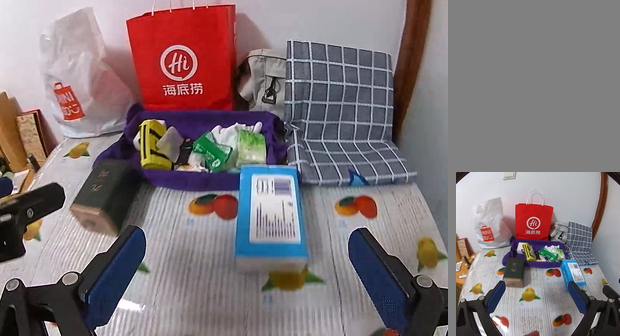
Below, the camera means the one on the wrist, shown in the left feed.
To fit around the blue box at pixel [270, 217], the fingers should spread 89 mm.
